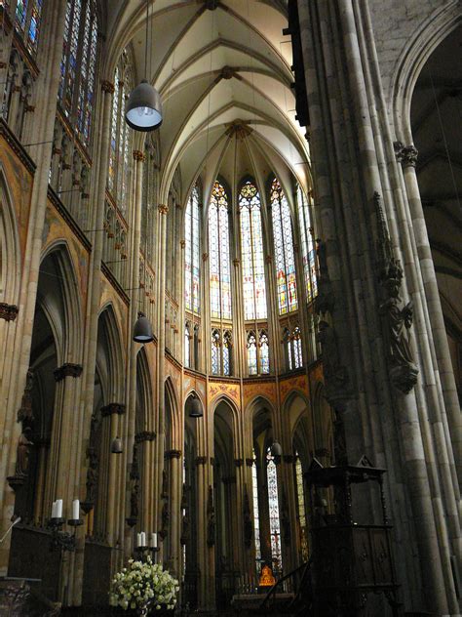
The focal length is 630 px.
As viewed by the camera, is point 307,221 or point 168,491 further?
point 307,221

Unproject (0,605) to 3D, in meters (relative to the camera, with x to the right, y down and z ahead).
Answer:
(-1.79, 2.30, 4.87)

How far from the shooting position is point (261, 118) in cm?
3088

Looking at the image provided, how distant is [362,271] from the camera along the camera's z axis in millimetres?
9859

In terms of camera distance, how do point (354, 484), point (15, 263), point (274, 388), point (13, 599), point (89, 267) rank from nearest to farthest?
point (13, 599)
point (354, 484)
point (15, 263)
point (89, 267)
point (274, 388)

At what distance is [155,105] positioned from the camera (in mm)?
11125

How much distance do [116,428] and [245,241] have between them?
54.3 feet

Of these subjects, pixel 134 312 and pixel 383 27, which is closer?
pixel 383 27

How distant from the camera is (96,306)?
18219 mm

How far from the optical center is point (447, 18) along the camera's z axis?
12.0 meters

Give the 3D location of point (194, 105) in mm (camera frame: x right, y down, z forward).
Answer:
(-1687, -9333, 28984)

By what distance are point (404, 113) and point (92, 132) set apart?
11.9 meters

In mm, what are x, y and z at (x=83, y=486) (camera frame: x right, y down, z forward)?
(-3835, 4620, 16312)

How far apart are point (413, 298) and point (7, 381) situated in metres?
8.06

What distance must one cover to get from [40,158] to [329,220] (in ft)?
25.4

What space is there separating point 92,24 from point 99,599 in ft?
59.4

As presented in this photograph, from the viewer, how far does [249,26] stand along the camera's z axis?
1001 inches

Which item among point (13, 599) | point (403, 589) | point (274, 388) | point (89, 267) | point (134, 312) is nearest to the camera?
point (13, 599)

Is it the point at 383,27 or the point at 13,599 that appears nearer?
the point at 13,599

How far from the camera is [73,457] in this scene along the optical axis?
51.9ft

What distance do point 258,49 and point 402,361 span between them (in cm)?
2139

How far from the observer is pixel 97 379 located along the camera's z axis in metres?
24.2

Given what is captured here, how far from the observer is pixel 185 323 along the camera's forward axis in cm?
3062
